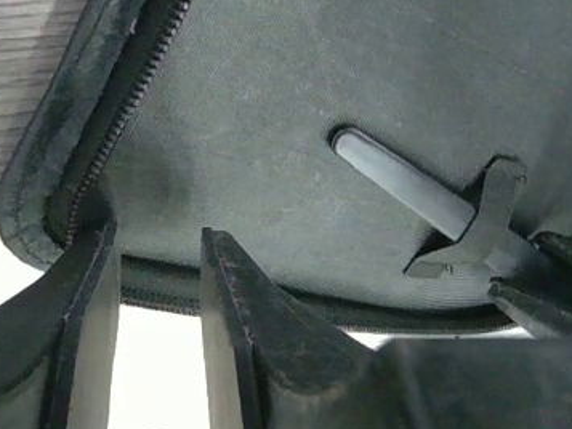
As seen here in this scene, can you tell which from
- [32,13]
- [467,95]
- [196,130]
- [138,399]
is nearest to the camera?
[32,13]

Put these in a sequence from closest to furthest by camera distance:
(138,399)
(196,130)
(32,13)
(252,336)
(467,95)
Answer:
(252,336) → (32,13) → (196,130) → (467,95) → (138,399)

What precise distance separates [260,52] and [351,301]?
0.099 metres

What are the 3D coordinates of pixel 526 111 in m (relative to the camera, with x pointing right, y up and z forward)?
(0.061, 0.027, 0.191)

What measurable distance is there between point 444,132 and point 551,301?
0.069m

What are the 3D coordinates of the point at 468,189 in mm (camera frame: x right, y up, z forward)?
(49, 7, 200)

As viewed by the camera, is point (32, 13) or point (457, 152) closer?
point (32, 13)

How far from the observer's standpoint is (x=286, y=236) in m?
0.182

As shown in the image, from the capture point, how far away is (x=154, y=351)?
0.197 m

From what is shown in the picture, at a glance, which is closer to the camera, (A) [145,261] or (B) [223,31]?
(B) [223,31]

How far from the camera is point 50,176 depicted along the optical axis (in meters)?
0.132

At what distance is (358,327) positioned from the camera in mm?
215

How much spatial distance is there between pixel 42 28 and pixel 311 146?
71 mm

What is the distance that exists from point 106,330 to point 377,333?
0.119 meters

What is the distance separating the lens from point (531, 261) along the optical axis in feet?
0.718

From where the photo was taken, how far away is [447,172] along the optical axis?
193mm

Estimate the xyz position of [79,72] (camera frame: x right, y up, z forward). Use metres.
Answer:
(-0.038, 0.026, 0.121)

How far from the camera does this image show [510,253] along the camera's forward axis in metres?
0.214

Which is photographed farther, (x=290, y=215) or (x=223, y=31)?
(x=290, y=215)

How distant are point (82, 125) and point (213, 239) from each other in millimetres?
33

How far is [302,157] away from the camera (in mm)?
165

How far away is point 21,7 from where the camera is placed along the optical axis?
0.111 m

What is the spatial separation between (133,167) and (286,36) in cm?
4.1
